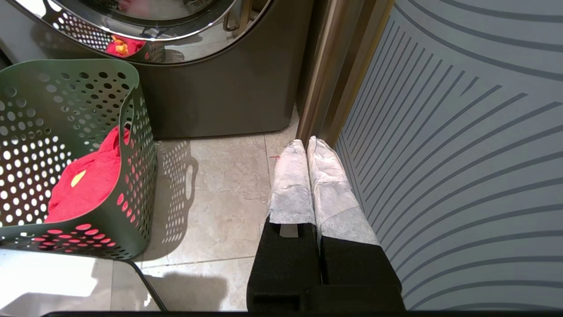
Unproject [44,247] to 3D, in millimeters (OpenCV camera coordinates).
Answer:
(-409, 151, 487)

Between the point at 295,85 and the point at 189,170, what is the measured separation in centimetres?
39.0

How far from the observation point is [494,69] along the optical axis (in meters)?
0.18

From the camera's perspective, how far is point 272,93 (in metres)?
0.78

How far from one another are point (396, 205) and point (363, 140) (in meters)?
0.09

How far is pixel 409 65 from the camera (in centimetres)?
25.1

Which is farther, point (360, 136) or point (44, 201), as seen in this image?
point (44, 201)

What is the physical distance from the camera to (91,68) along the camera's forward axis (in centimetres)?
62.2

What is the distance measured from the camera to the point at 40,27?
560 millimetres

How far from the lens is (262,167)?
2.856ft

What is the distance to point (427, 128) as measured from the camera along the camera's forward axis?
239mm

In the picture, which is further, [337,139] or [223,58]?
[223,58]

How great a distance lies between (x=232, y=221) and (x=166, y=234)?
0.547 feet

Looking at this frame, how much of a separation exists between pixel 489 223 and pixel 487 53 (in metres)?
0.12

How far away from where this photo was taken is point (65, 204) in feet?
1.88

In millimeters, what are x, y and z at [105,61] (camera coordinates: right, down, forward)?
(-383, -215, 614)

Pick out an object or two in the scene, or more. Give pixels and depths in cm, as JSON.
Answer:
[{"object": "striped panel", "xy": [461, 154], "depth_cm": 21.0}]

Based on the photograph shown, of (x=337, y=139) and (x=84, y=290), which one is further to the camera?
(x=84, y=290)
